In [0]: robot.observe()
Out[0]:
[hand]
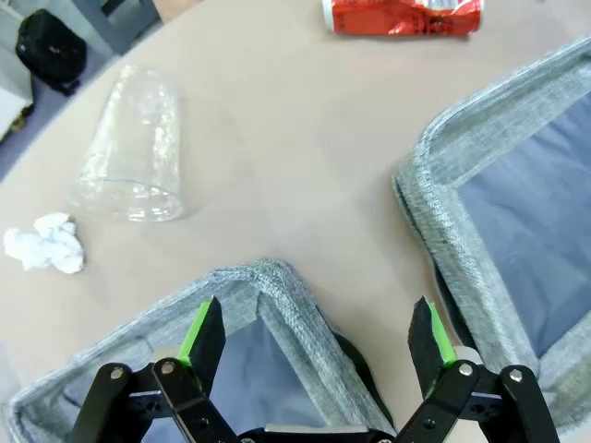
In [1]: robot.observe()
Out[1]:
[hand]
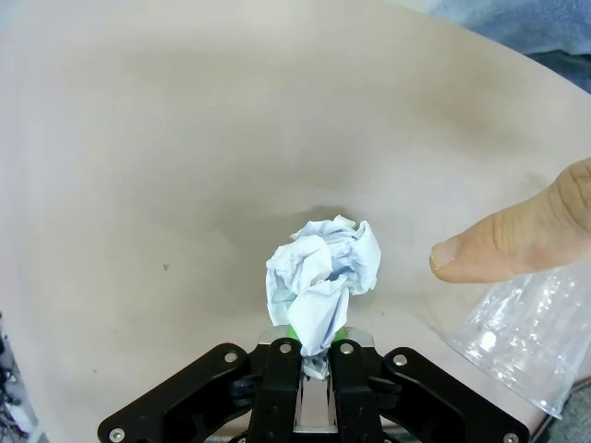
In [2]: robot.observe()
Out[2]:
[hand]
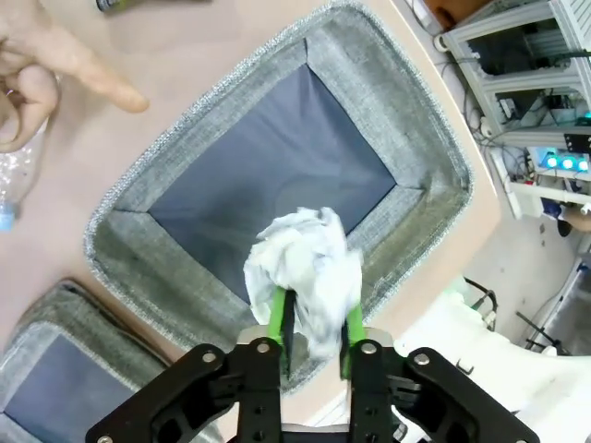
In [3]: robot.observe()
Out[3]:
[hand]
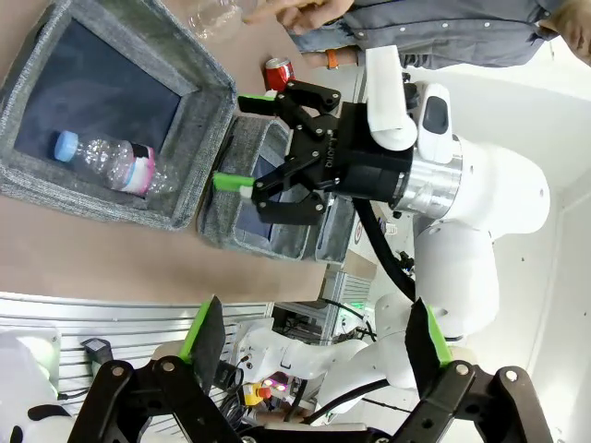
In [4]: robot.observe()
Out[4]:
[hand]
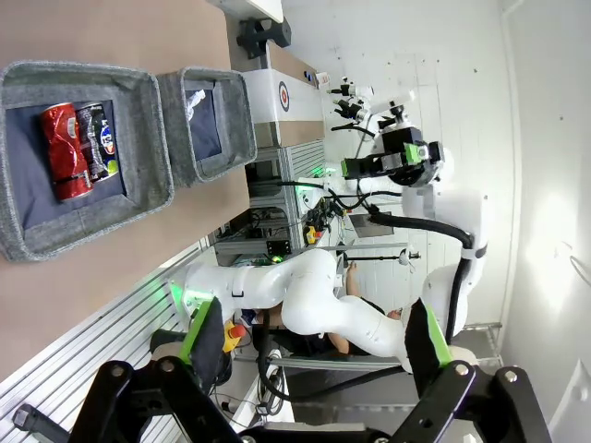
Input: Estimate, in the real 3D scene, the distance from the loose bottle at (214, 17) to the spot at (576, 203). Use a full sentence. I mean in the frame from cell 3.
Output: In the real scene, the loose bottle at (214, 17) and the spot at (576, 203) are separated by 340.2 cm, point to point.
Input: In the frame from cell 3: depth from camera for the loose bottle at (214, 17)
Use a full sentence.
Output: In camera coordinates, the loose bottle at (214, 17) has a depth of 46.6 cm.
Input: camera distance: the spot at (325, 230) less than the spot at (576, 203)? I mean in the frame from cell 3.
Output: yes
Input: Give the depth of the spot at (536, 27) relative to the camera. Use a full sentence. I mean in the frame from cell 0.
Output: Relative to the camera, the spot at (536, 27) sits at a depth of 22.7 cm.
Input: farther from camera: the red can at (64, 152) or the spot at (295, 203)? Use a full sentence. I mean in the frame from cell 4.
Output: Of the red can at (64, 152) and the spot at (295, 203), the one with the larger depth is the spot at (295, 203).
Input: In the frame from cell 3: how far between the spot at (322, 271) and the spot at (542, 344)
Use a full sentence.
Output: The straight-line distance between the spot at (322, 271) and the spot at (542, 344) is 295.3 cm.
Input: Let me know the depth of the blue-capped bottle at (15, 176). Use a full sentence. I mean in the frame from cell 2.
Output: Along the camera's viewing axis, the blue-capped bottle at (15, 176) is 22.3 cm out.
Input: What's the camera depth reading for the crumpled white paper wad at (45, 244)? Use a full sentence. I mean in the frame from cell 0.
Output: Relative to the camera, the crumpled white paper wad at (45, 244) sits at a depth of 24.7 cm.
